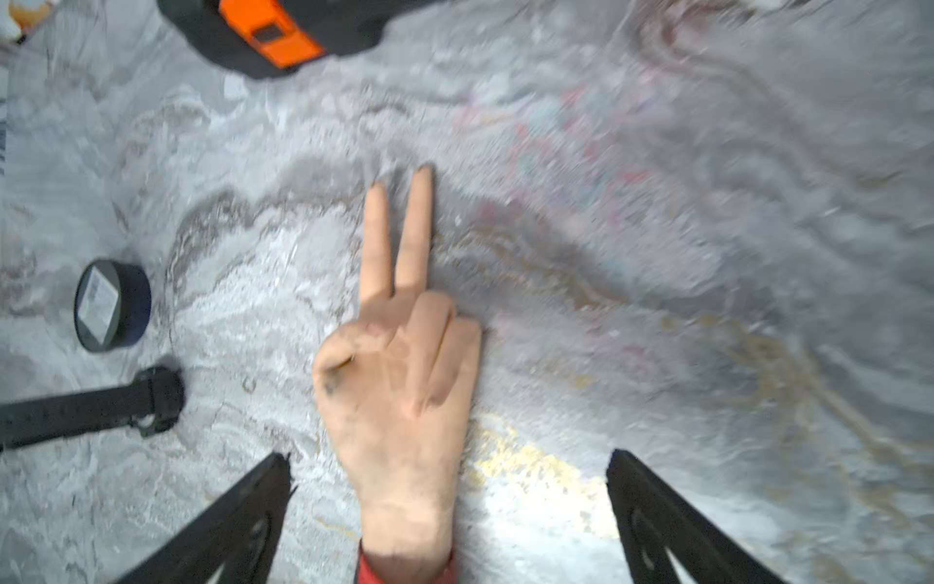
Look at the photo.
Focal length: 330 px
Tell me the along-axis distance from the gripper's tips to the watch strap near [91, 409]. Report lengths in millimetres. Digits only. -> 107
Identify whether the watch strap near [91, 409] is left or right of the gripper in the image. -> left
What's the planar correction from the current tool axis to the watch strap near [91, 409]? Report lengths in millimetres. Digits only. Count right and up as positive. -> -261, -91
